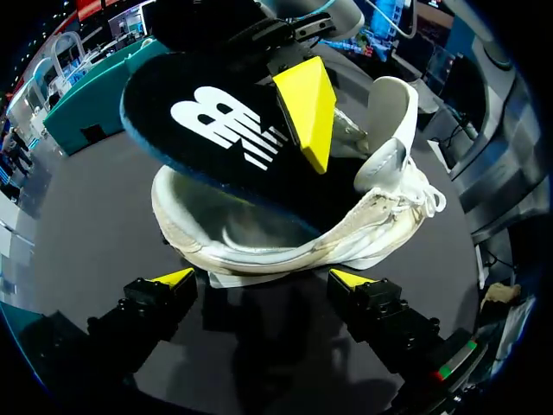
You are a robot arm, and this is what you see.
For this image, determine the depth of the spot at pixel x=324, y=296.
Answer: ~16.3 centimeters
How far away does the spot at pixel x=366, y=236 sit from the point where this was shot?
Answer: ~11.7 centimeters
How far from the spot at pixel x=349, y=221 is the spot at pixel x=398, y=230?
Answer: ~9.7 centimeters
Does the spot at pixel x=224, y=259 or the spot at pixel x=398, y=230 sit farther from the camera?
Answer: The spot at pixel x=398, y=230
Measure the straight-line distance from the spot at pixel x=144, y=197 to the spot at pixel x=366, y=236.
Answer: ~25.0 centimeters
